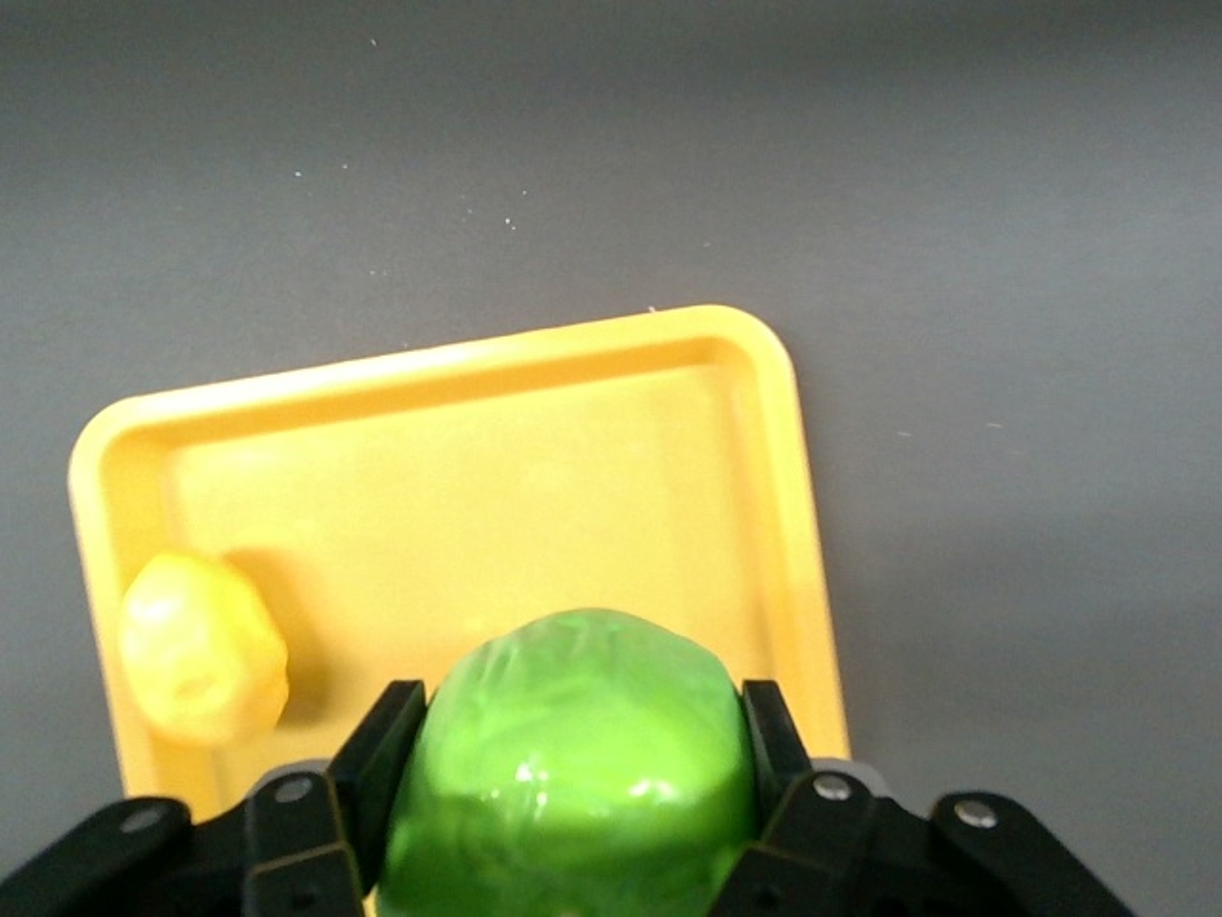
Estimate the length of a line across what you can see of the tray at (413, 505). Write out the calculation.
Physical span ≈ 32.1 cm
Edges: (95, 627), (815, 524)
Apparent span = √((815 - 95)² + (627 - 524)²) = 727 px
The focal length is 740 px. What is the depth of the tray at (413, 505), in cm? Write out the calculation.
Depth = focal length · physical span / apparent span = 740 · 32.1 / 727 = 32.7 cm
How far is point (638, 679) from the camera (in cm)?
12.8
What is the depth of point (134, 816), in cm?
10.3
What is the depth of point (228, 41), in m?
0.355
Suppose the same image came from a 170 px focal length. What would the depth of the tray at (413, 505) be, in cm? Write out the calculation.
Depth = focal length · physical span / apparent span = 170 · 32.1 / 727 = 7.5 cm
